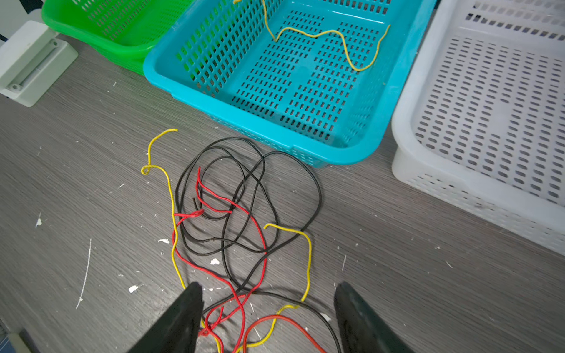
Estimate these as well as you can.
Question: Which way is the white basket at (479, 116), left or right of the gripper jaws?
Answer: right

Question: Does the blue basket at (285, 91) lie closer than 10 cm to the tips of the claw? Write 1 for yes and 0 for no.
Answer: 0

Question: How far forward of the tool tip is the white basket at (479, 116), along the tool axis, in cm? Leave out the unit.
Answer: 20.2

